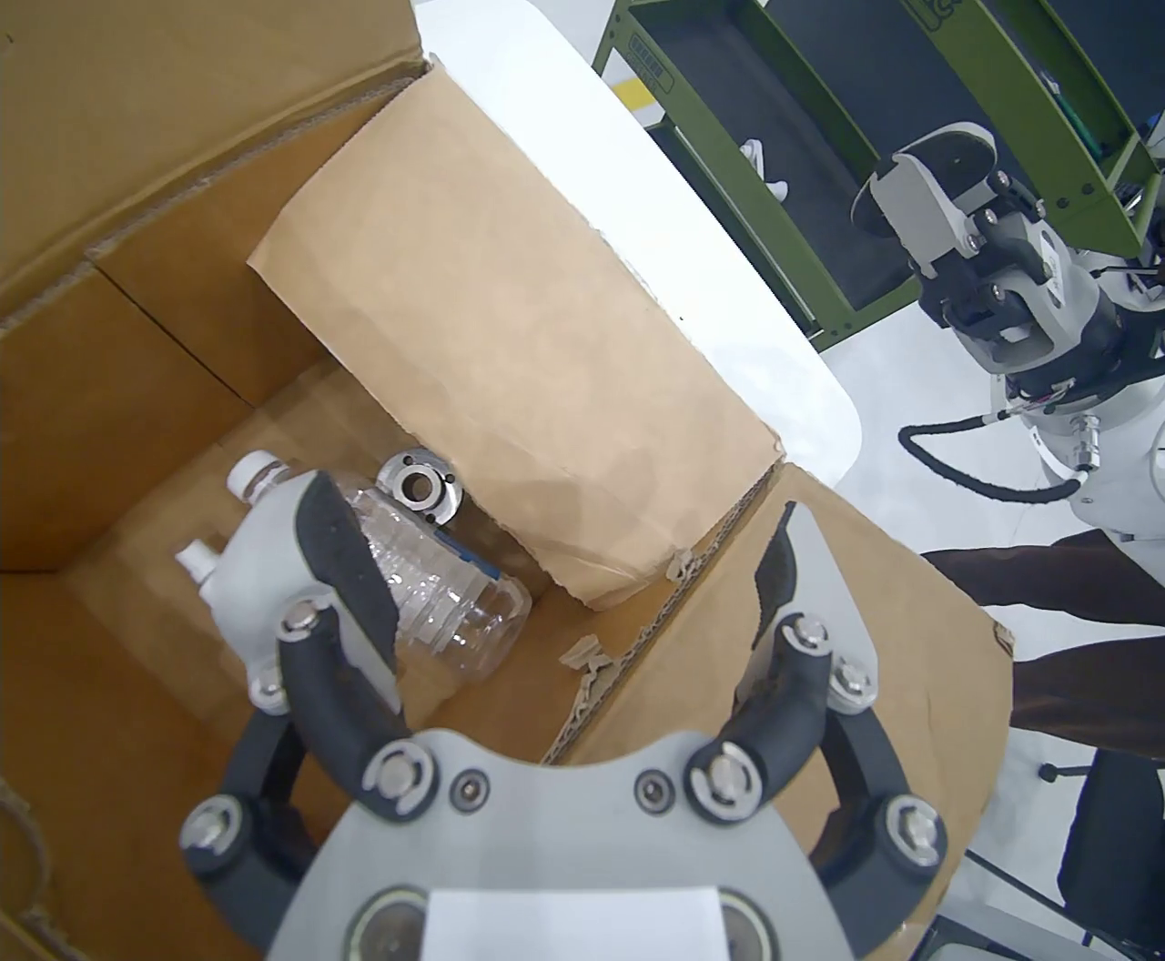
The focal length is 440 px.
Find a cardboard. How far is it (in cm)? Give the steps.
Location: (491, 321)
Edge pixels: (334, 155), (699, 538)
Apparent size = √((699 - 334)² + (538 - 155)²) = 529 px
Actual size ≈ 22.4 cm
Depth = focal length · actual size / apparent size = 440 · 22.4 / 529 = 18.6 cm
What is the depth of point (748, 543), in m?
0.179
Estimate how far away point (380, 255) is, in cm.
17.6
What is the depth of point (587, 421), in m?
0.183
